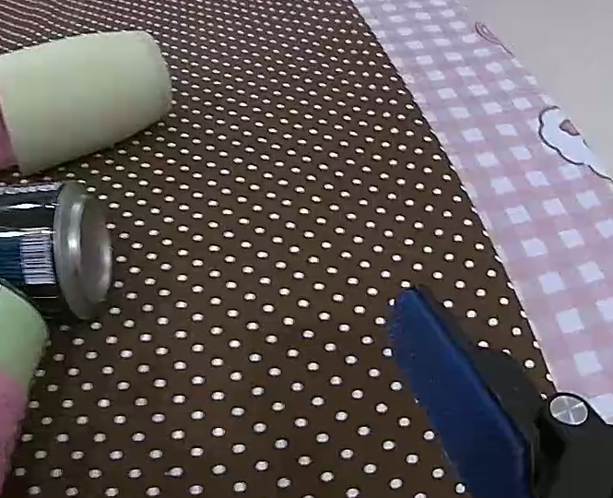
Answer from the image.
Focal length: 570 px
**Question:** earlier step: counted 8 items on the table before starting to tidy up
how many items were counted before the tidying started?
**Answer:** 8 items

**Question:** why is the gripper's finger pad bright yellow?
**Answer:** the gripper's finger pad is actually blue, not yellow.

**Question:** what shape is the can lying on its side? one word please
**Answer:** cylinder

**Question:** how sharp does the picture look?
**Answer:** a bit soft and grainy

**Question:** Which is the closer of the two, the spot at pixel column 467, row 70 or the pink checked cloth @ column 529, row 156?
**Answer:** The pink checked cloth @ column 529, row 156.

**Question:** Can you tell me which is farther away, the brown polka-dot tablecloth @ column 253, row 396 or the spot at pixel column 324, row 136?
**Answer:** The spot at pixel column 324, row 136.

